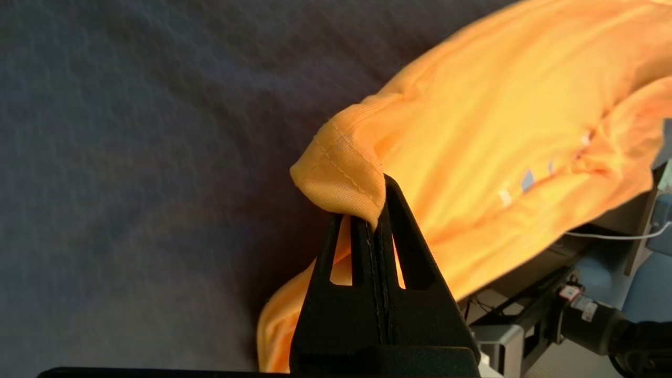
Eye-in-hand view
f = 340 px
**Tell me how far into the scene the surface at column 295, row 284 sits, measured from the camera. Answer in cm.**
around 16.3 cm

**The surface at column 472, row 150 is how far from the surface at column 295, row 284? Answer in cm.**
around 13.8 cm

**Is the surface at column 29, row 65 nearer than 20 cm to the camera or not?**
yes

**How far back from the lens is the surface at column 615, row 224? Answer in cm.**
around 111.8 cm

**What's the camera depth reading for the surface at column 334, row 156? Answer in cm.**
around 11.0 cm

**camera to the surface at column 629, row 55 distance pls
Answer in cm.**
around 31.1 cm

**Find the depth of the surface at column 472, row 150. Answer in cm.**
around 21.7 cm

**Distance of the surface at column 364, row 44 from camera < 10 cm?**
no

